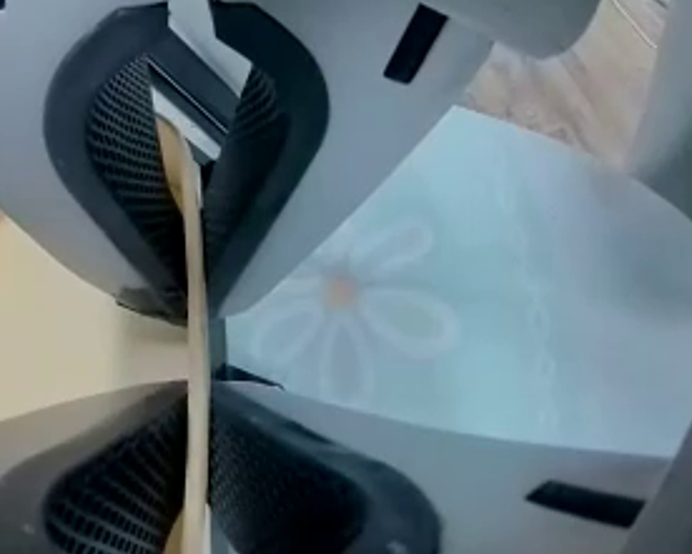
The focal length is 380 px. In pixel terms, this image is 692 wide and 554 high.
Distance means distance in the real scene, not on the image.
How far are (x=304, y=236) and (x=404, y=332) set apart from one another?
167 mm

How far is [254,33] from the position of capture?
5.8 centimetres

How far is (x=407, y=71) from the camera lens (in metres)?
0.073

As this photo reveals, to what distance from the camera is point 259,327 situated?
0.283 meters

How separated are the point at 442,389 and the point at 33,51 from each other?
24.9 cm

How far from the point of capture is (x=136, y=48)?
5.3 cm

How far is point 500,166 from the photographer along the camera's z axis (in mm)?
265

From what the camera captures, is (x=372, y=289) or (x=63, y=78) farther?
(x=372, y=289)

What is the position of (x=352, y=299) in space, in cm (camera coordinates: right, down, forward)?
(0.4, 1.5, 27.2)

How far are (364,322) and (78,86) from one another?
9.14 inches

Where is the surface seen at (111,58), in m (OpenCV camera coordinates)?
(-0.040, -0.039, 0.051)

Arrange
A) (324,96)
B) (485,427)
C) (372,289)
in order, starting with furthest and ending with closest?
(372,289) → (485,427) → (324,96)

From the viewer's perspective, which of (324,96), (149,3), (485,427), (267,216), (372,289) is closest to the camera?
(149,3)

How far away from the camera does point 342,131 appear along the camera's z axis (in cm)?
8.0

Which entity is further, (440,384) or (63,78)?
(440,384)

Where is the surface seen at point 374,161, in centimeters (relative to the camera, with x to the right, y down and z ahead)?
(0.8, -2.6, 8.9)

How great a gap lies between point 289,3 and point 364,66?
0.020 m

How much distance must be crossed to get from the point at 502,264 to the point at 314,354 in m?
0.133

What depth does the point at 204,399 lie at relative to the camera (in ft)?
0.265

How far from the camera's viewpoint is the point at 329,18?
6.0cm

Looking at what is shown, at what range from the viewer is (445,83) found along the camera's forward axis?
7.7 centimetres

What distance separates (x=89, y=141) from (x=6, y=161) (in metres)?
0.019

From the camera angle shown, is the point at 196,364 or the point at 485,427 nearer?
the point at 196,364
